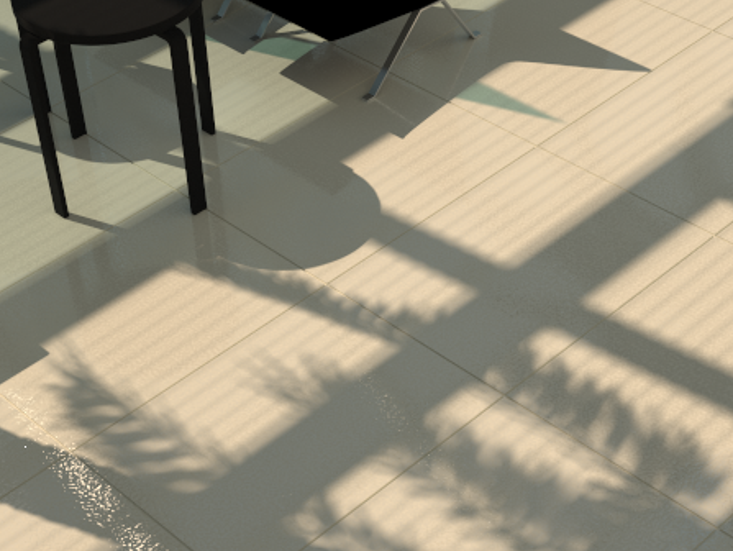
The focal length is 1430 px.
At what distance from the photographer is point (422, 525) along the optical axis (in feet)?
13.8

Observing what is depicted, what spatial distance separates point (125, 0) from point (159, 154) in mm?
801

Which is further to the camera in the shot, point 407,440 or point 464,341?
point 464,341

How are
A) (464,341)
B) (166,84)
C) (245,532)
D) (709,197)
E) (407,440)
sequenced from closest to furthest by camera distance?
1. (245,532)
2. (407,440)
3. (464,341)
4. (709,197)
5. (166,84)

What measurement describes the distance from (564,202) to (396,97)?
37.4 inches

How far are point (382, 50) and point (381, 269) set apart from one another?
1.46 meters

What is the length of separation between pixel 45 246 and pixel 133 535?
1.49 meters

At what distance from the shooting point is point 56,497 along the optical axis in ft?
14.2

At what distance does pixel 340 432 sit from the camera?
4.51m

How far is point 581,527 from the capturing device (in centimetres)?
419

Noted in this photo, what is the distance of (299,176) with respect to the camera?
5591 millimetres

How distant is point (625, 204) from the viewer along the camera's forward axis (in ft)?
17.7

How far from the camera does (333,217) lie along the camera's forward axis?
212 inches

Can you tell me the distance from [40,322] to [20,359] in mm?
195

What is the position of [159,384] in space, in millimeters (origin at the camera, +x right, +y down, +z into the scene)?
(-682, 359, 4699)

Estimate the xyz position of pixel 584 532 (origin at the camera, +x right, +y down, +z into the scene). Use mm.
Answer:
(642, 752, 4169)

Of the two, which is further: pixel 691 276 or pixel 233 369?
pixel 691 276

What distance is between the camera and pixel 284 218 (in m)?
5.38

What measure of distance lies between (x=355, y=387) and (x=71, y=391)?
94 cm

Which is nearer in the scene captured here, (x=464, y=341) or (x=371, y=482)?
(x=371, y=482)

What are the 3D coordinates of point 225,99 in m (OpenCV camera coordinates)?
(-0.58, -0.70, 6.02)

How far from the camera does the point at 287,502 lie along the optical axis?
4.28 meters

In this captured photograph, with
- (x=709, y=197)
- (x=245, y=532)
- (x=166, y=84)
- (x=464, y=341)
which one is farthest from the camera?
(x=166, y=84)
